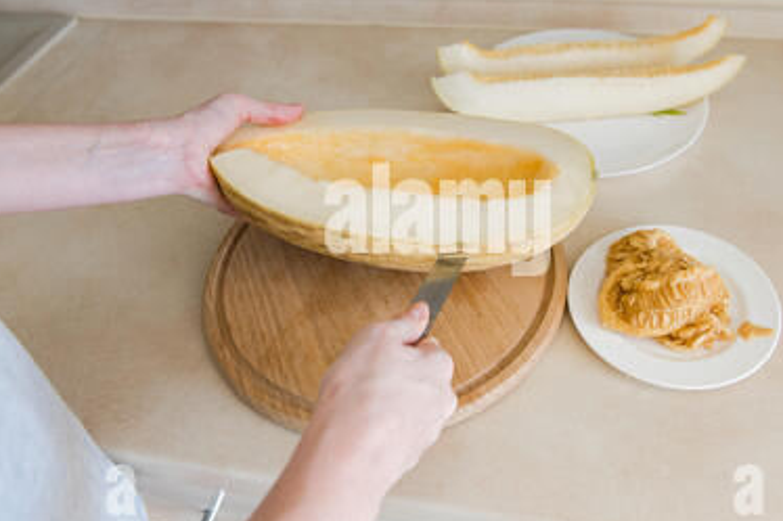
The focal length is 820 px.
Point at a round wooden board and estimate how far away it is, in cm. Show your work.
Location: (342, 298)
Endpoints: (204, 319), (555, 327)
Span in pixels = √((555 - 204)² + (327 - 319)²) = 351 px
Real span ≈ 28.0 cm
Distance = focal length · real span / span in pixels = 820 · 28.0 / 351 = 65.4 cm
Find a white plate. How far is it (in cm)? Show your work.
Location: (624, 130)
Endpoints: (511, 38), (675, 157)
Span in pixels = √((675 - 511)² + (157 - 38)²) = 203 px
Real span ≈ 19.3 cm
Distance = focal length · real span / span in pixels = 820 · 19.3 / 203 = 78.0 cm
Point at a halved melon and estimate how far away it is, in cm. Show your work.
Location: (407, 187)
Endpoints: (214, 170), (591, 195)
Span in pixels = √((591 - 214)² + (195 - 170)²) = 378 px
Real span ≈ 29.4 cm
Distance = focal length · real span / span in pixels = 820 · 29.4 / 378 = 63.8 cm
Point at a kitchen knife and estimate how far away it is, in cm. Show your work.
Location: (438, 287)
Endpoints: (417, 340), (457, 254)
Span in pixels = √((457 - 417)² + (340 - 254)²) = 95 px
Real span ≈ 7.0 cm
Distance = focal length · real span / span in pixels = 820 · 7.0 / 95 = 60.4 cm
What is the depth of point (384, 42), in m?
0.958
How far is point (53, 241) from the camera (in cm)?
76.5
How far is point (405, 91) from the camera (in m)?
0.887
